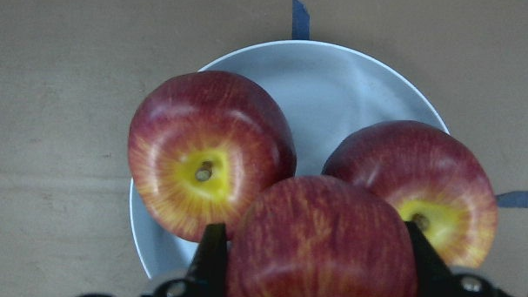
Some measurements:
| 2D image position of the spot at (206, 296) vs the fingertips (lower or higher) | Lower |
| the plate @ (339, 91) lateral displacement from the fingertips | 0.8 inches right |
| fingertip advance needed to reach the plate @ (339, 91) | 2.8 inches |
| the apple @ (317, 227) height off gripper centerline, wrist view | 0.9 inches up |
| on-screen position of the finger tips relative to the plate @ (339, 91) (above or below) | Below |
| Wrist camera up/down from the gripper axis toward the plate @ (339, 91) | Up |
